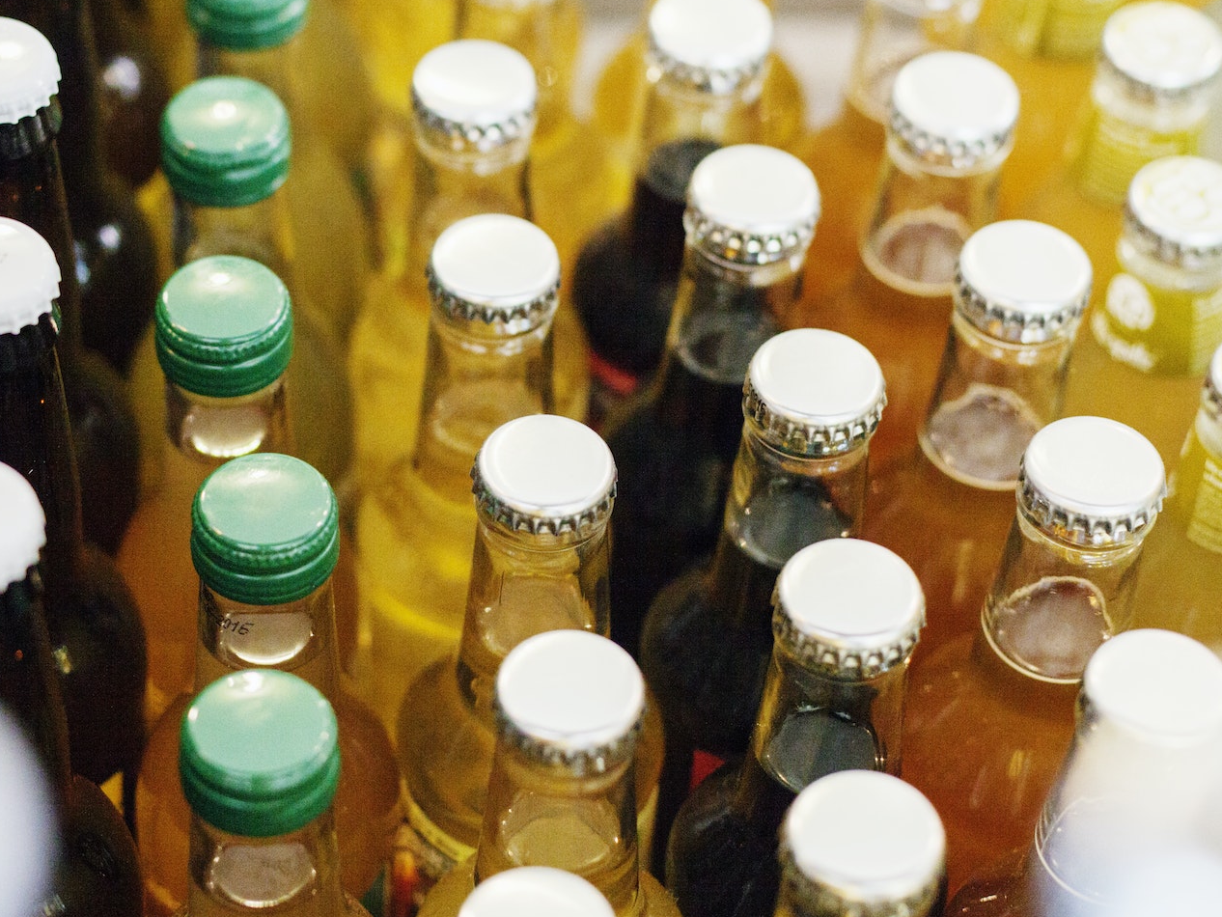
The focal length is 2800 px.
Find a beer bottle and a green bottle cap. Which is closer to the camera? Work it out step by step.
Beer bottle: at (33, 436), depth ≈ 54.8 cm
Green bottle cap: at (259, 753), depth ≈ 48.8 cm
Compare the depths: 48.8 < 54.8
Closer to the camera: green bottle cap
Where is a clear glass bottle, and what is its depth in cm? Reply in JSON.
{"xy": [791, 747], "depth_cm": 53.0}
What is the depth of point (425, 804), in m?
0.58
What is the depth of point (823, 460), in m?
0.55
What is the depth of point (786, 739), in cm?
53.1
